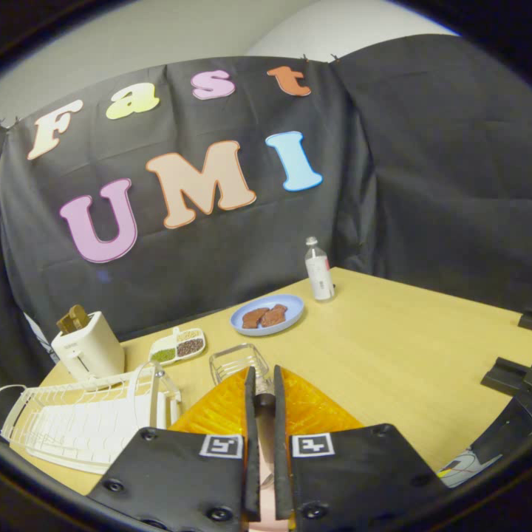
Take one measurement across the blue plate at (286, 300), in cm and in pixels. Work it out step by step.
True span ≈ 20.7 cm
Opposite edges: (233, 327), (303, 303)
Span in the image = √((303 − 233)² + (327 − 303)²) = 74 px
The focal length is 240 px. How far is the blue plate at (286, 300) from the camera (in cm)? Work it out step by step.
Distance from the camera = focal length × true span / span in the image = 240 × 20.7 / 74 = 67.1 cm
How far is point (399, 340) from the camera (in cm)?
39.9
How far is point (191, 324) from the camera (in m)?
0.772
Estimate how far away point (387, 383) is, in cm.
30.3
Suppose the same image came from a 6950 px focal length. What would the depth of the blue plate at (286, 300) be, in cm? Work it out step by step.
Distance from the camera = focal length × true span / span in the image = 6950 × 20.7 / 74 = 1944.1 cm
